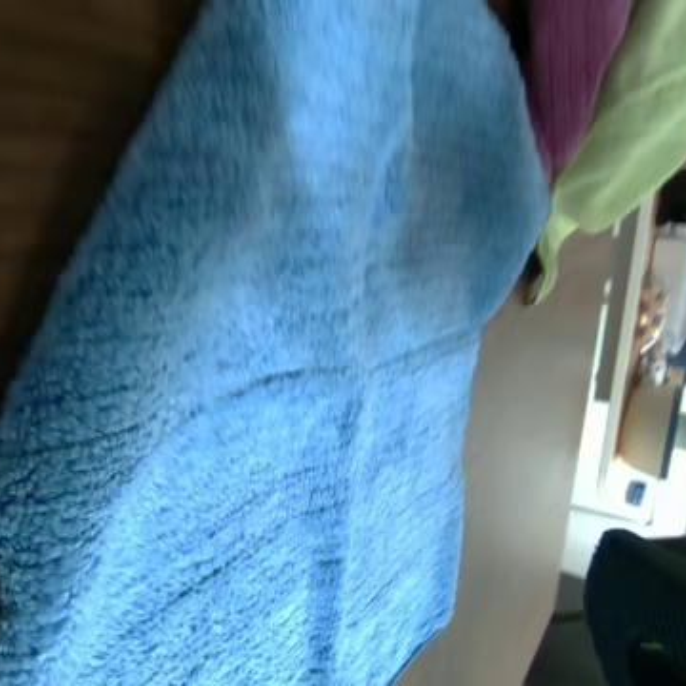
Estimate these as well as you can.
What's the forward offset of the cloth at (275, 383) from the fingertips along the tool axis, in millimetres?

75 millimetres.

